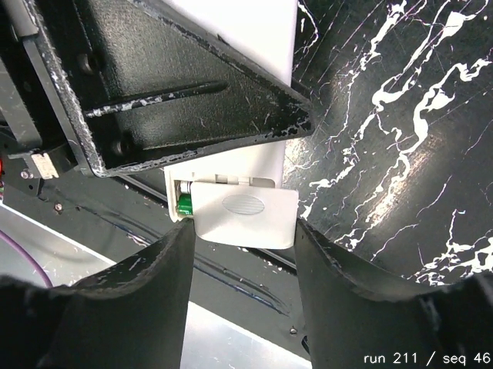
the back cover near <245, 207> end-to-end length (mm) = 47
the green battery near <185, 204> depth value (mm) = 143
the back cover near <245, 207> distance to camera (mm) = 135
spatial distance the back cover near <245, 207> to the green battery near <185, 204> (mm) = 30
